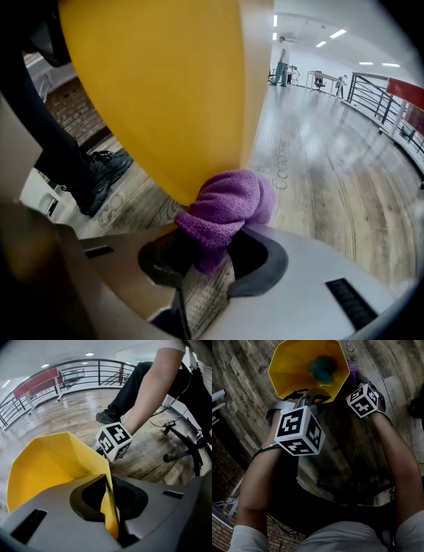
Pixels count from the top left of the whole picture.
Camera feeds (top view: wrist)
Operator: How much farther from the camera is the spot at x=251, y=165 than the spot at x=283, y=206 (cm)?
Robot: 8.4
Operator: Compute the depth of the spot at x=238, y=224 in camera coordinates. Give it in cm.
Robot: 7.1
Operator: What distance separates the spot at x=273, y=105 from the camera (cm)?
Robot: 64.0
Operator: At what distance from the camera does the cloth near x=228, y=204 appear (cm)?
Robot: 7.7
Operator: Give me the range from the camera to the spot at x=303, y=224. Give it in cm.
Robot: 13.9
